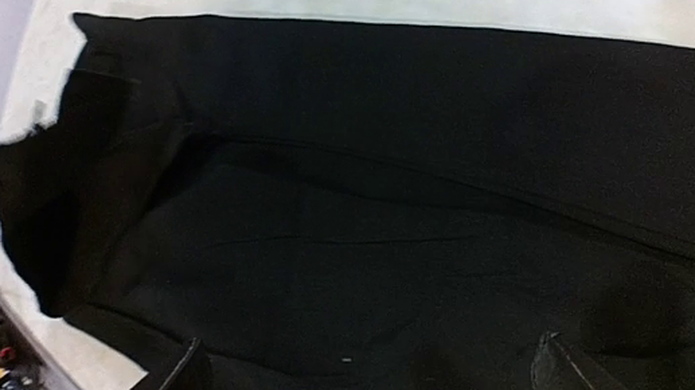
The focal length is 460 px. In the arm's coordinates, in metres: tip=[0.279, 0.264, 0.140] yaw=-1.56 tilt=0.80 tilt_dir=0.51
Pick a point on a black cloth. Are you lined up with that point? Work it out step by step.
Black cloth: pixel (367, 207)
Spot straight below the gripper: (487, 301)
Gap right in the image ≈ -0.062 m
Gap up in the image ≈ 0.048 m
Image right, in the arm's axes = (cos(yaw), sin(yaw)) = (cos(-1.56), sin(-1.56)) = (0.011, -1.000)
Image up, in the arm's axes = (-sin(yaw), cos(yaw)) = (1.000, 0.011)
Move = gap right * image right + gap up * image up = -0.062 * (0.011, -1.000) + 0.048 * (1.000, 0.011) = (0.047, 0.063) m
New position = tip + move = (0.279, 0.264) + (0.047, 0.063) = (0.326, 0.327) m
Length of the move = sqrt(0.047^2 + 0.063^2) = 0.079 m
Lined up (within 0.02 m)? 0.079 >= 0.02, so no
